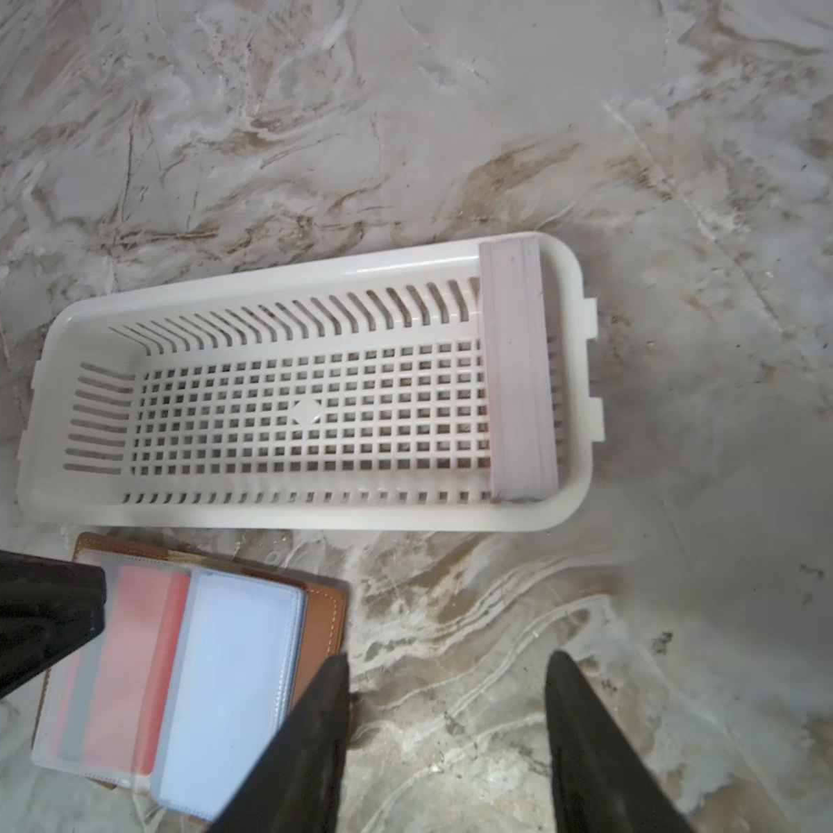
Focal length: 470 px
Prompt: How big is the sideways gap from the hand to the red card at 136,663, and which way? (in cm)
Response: left 14.8

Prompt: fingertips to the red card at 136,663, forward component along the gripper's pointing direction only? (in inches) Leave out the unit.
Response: 3.6

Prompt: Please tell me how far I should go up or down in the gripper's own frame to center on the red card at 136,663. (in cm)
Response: down 11.6

